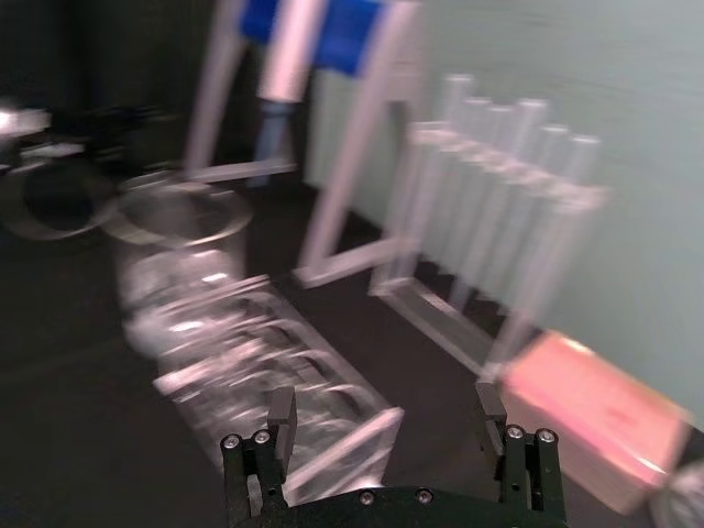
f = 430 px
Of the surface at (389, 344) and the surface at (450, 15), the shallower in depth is the surface at (389, 344).
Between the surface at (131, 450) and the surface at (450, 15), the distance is 78 centimetres.
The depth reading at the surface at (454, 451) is 33 centimetres.
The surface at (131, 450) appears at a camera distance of 29 centimetres.
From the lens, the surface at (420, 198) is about 42 centimetres away.
